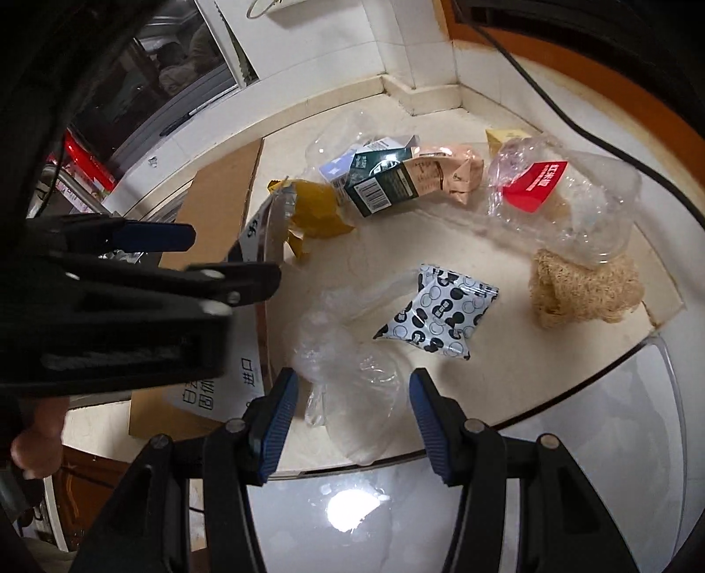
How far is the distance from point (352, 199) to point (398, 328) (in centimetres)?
11.3

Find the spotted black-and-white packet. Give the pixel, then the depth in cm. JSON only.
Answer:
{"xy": [436, 309], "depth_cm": 15.2}

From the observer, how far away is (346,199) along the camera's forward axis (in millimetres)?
224

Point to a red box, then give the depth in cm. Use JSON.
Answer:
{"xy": [533, 185], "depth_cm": 12.7}

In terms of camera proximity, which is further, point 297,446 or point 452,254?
point 452,254

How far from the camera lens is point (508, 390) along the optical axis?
0.458ft

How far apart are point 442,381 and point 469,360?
0.022 metres

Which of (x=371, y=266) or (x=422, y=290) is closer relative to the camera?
(x=422, y=290)

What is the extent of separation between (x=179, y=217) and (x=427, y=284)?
42.4cm

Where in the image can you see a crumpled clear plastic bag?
(348,397)

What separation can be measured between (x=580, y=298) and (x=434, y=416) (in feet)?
0.374

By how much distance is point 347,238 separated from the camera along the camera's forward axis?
234 mm

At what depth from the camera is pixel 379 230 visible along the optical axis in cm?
22.8

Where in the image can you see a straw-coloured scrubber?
[586, 287]

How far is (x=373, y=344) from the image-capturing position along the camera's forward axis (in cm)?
18.0

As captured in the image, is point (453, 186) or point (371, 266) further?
point (371, 266)

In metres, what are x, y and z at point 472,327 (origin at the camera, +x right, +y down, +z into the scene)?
(0.071, 0.015, 0.149)

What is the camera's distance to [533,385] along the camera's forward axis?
0.135 meters

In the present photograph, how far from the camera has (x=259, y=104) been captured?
0.390 metres

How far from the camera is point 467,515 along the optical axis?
0.041 meters

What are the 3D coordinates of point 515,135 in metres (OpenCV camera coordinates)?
(0.159, -0.164, 0.191)
